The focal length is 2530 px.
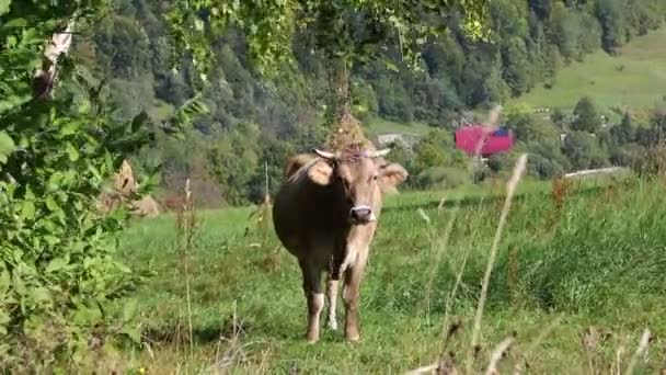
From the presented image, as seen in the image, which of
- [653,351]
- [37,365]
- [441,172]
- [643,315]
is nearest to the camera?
[37,365]

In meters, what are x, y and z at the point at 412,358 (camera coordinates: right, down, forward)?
(0.51, 1.10, 16.36)

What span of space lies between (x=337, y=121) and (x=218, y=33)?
788 centimetres

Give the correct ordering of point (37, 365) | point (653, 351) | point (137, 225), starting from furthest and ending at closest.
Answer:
point (137, 225) → point (653, 351) → point (37, 365)

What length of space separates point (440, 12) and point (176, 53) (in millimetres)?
4391

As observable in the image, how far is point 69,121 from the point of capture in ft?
32.3

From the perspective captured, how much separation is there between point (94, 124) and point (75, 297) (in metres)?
0.74

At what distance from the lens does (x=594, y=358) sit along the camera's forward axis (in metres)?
9.70

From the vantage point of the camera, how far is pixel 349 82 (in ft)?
82.8

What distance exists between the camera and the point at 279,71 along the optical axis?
23.8 meters

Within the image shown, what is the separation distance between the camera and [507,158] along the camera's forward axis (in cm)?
1480

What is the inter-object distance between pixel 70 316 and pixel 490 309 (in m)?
10.6

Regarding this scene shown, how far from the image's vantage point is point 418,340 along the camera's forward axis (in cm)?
1803

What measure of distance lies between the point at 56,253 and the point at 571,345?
6.98m

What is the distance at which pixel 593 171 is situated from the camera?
28516 millimetres

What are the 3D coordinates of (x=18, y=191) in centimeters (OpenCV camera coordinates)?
(-120, 1, 960)

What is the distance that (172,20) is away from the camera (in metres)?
18.4

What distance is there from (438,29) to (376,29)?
1708 millimetres

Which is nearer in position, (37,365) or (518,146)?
(37,365)

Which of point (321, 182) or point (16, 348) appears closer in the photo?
point (16, 348)

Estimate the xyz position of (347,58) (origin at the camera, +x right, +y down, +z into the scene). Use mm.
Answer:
(124, -1078, 21187)

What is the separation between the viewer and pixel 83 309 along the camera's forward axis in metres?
10.4
